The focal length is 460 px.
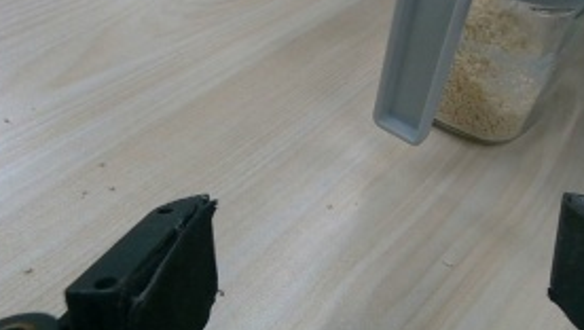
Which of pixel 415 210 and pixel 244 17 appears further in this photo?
pixel 244 17

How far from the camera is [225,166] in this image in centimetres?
19.3

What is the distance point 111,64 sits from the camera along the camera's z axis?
0.237m

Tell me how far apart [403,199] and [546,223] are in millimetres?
58

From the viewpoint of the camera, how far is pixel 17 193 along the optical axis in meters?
0.185

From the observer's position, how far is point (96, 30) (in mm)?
256

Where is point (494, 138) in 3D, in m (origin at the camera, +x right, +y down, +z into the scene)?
(0.088, -0.012, 0.191)

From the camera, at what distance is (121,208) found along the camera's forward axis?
0.180 metres

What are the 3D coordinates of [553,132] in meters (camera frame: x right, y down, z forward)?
(0.123, -0.016, 0.203)

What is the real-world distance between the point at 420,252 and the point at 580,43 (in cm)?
18.1

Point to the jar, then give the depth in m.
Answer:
(504, 81), 0.171 m

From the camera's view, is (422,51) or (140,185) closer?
(422,51)

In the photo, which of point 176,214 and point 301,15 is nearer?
point 176,214

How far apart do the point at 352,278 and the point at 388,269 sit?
13 millimetres

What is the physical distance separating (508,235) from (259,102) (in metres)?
0.124

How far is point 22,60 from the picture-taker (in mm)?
239

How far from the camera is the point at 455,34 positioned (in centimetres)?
13.7

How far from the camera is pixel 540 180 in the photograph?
183mm
